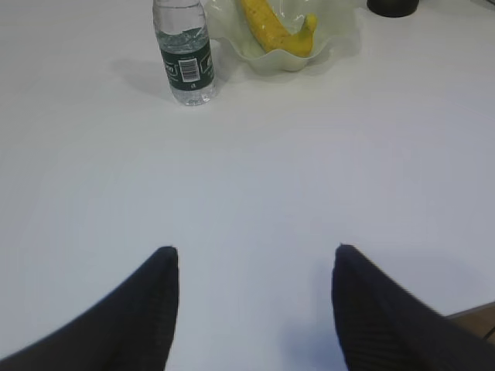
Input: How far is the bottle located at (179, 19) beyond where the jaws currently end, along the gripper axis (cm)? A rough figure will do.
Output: 33 centimeters.
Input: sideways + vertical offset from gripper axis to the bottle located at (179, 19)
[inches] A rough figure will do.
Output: 3 inches left, then 3 inches up.
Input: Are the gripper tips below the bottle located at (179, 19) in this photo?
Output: Yes.
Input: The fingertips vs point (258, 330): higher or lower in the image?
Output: Higher.
